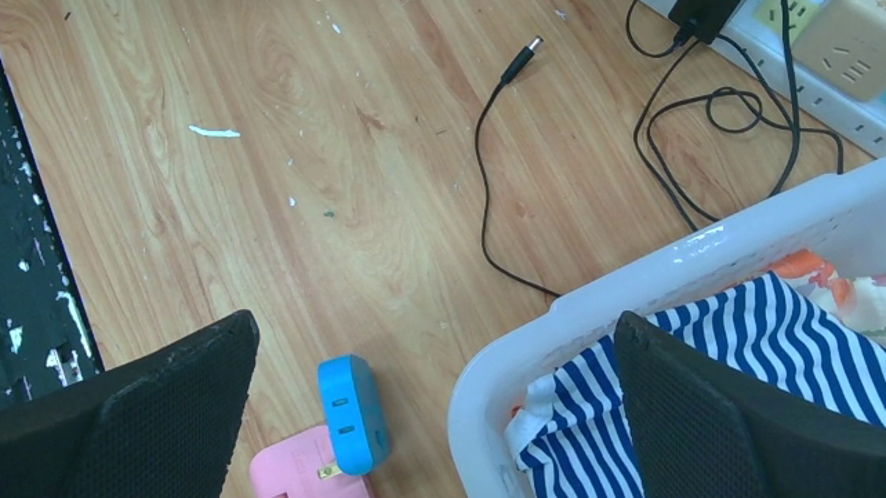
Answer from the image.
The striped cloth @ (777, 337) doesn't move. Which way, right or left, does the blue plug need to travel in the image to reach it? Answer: right
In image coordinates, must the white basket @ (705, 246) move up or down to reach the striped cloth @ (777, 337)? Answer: down
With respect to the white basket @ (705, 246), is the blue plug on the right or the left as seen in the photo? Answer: left
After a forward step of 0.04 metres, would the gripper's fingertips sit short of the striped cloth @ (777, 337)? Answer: yes
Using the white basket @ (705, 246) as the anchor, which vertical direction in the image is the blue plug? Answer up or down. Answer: down
